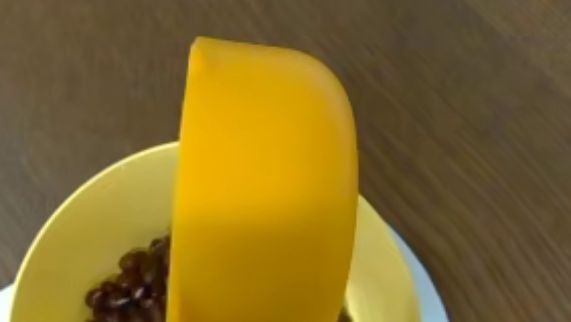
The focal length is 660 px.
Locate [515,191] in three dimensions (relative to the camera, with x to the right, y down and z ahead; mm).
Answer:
(96, 14, 299)

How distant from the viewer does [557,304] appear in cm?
27.5

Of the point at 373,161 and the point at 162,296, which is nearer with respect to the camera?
the point at 162,296

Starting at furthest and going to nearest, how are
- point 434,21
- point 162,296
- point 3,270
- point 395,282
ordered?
point 434,21
point 3,270
point 162,296
point 395,282

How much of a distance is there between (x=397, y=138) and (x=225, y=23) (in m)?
0.107

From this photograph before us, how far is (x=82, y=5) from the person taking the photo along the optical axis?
0.351 metres

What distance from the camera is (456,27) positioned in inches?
13.42

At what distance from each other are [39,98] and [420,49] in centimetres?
18.9

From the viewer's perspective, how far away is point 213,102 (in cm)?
11.1

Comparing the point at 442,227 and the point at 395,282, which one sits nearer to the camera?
the point at 395,282

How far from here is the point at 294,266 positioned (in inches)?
4.31

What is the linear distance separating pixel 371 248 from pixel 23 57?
0.737ft

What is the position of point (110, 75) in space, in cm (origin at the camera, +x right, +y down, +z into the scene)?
(-9.0, -4.3, 32.9)

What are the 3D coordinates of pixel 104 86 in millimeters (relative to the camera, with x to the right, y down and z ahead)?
(-92, -38, 326)

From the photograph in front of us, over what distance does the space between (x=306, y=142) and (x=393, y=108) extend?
0.693ft

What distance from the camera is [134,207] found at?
0.724 feet

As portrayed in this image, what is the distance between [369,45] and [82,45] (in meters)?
0.147

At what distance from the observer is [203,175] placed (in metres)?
0.105

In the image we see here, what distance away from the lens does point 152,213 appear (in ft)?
0.748

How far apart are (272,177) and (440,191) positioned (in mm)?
202

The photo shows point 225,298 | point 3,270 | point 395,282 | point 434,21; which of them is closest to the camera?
point 225,298

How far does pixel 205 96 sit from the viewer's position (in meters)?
0.112
